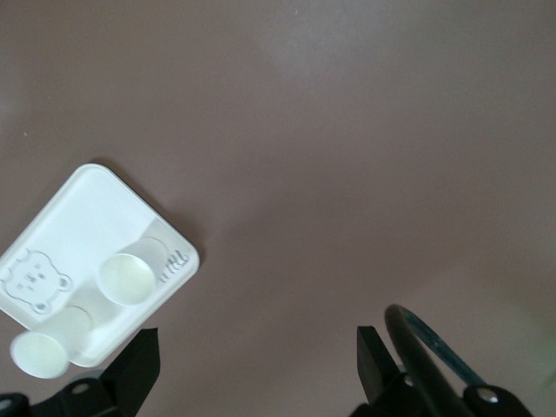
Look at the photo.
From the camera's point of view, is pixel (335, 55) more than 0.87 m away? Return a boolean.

false

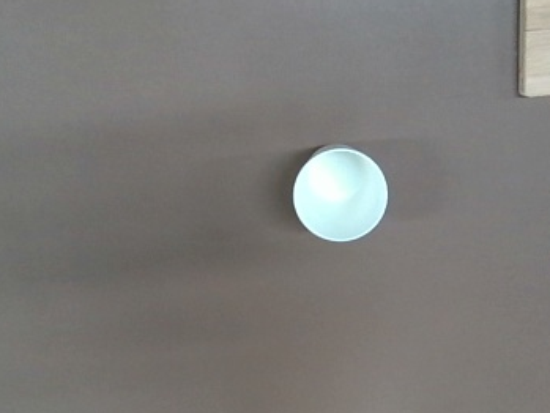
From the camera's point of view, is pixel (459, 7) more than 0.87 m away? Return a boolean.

false

